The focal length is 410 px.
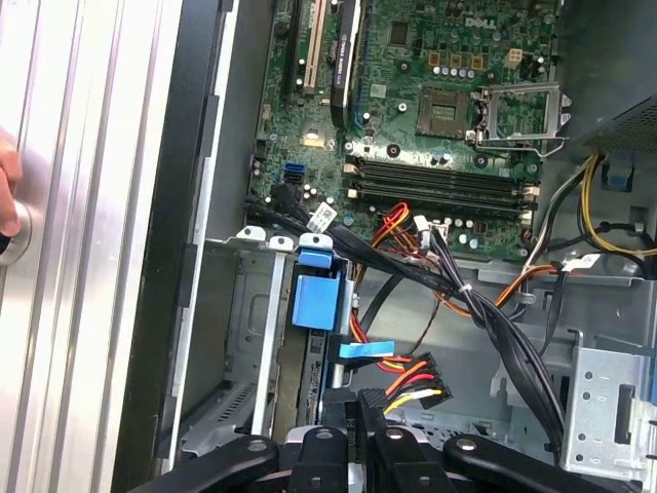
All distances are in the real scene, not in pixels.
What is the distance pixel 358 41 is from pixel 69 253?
0.322 meters

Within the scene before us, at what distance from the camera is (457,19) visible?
353mm

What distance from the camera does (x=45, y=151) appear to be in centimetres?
38.8

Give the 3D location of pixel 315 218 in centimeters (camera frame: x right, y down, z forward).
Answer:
(-0.7, -2.2, 28.0)

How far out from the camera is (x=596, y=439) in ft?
0.641

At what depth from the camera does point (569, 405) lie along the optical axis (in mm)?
200

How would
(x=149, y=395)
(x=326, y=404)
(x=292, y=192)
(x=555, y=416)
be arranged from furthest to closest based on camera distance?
(x=292, y=192) → (x=555, y=416) → (x=149, y=395) → (x=326, y=404)

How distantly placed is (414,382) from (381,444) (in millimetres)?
93

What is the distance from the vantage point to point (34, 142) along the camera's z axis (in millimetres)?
388

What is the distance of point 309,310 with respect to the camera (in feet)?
0.688

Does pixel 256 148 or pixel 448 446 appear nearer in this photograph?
pixel 448 446

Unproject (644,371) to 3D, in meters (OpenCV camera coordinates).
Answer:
(0.154, 0.058, 0.195)

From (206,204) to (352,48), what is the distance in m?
0.166

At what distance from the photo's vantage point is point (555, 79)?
345 millimetres

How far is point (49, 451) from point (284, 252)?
0.342 metres

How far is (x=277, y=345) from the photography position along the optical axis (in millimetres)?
218

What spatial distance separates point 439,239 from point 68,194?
0.344 metres

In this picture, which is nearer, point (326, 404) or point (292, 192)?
point (326, 404)

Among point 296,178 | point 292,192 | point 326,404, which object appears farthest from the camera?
point 296,178

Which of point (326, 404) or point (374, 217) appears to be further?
point (374, 217)

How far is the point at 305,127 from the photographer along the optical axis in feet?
1.168

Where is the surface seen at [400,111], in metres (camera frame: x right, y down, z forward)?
(0.064, -0.120, 0.350)

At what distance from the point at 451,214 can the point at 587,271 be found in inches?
4.61
